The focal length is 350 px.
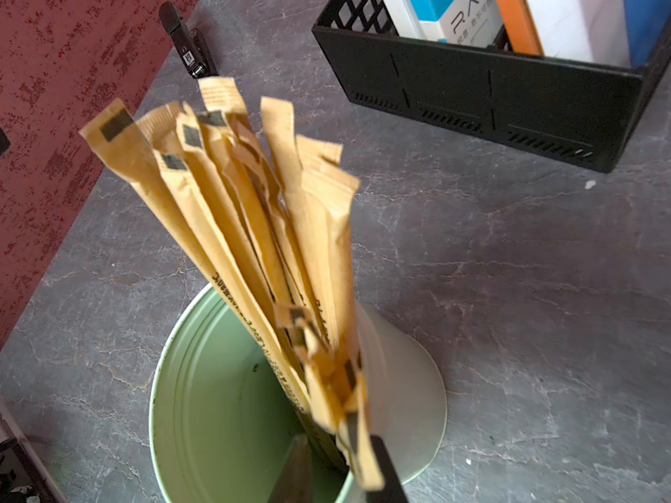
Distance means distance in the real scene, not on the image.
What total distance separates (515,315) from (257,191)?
21.6 cm

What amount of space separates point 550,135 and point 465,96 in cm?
6.7

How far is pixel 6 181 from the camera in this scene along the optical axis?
544mm

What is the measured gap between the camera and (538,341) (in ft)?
0.777

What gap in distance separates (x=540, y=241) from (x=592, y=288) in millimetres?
44

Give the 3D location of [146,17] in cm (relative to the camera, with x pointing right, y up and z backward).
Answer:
(-33.7, 38.8, -64.5)

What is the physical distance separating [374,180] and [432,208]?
66mm

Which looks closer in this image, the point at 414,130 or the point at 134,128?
the point at 134,128

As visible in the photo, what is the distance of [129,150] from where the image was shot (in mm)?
110

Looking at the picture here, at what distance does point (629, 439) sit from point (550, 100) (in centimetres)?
19.6

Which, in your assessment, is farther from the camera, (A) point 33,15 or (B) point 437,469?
(A) point 33,15

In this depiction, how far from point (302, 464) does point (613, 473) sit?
0.703 feet

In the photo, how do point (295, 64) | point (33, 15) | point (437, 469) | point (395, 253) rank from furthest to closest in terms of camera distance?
point (33, 15) > point (295, 64) > point (395, 253) > point (437, 469)

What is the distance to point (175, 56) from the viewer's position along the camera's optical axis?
2.027ft

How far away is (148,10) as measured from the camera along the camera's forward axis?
25.39 inches

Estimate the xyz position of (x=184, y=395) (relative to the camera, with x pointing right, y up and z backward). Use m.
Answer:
(-0.073, -0.066, -0.173)

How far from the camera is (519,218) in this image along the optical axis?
0.270 meters

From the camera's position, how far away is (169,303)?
409 mm

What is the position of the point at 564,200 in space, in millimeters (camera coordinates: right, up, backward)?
(169, 35, -261)

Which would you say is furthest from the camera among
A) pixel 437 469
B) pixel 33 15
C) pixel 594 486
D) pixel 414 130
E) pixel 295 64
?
pixel 33 15

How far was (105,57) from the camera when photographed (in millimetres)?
610

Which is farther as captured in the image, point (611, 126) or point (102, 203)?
point (102, 203)

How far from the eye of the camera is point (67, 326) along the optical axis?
0.481m
